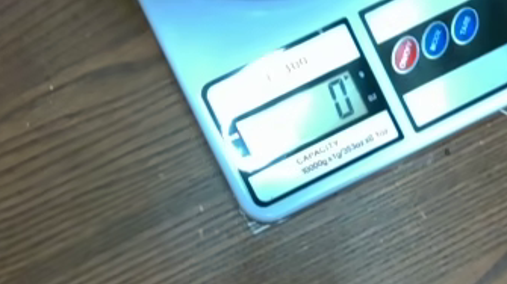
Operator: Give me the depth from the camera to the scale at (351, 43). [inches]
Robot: I'd estimate 8.0 in.
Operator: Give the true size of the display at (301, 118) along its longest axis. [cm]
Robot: My estimate is 5.6 cm.
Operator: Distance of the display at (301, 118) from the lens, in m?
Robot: Somewhere near 0.203 m.
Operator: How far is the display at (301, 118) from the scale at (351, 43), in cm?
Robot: Around 3.8 cm.
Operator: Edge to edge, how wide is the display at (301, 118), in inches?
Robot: I'd say 0.8 in.
